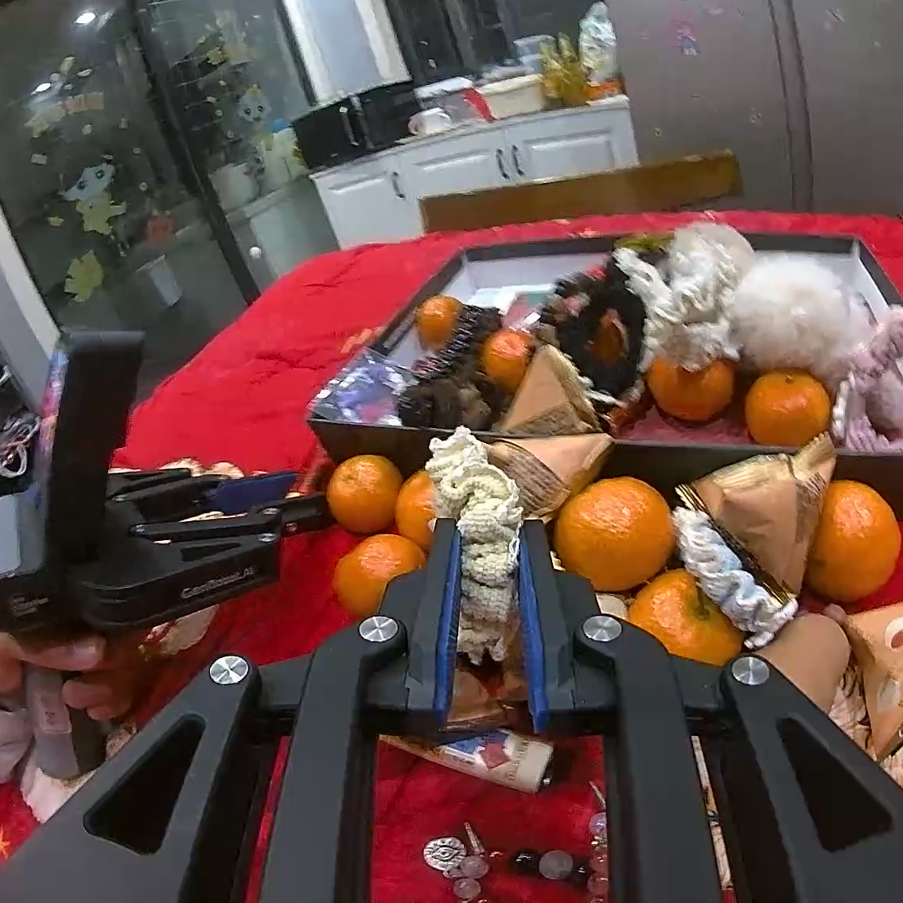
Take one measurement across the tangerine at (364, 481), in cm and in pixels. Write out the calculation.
True size ≈ 3.7 cm
Edges: (352, 530), (372, 455)
Size in the image = √((372 − 352)² + (530 − 455)²) = 78 px
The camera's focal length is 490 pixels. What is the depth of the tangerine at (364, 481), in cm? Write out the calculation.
Depth = focal length × true size / size in the image = 490 × 3.7 / 78 = 23.2 cm
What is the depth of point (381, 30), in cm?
165.8
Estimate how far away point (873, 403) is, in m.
0.159
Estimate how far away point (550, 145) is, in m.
1.476
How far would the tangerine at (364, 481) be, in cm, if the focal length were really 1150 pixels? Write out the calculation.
Depth = focal length × true size / size in the image = 1150 × 3.7 / 78 = 54.6 cm
